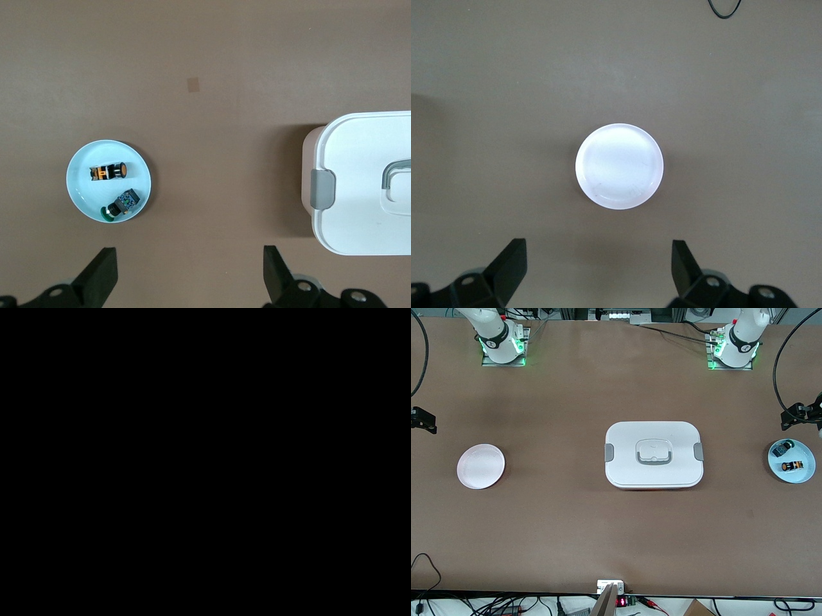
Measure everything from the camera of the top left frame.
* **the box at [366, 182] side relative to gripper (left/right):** Right.
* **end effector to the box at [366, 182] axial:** 227 mm.
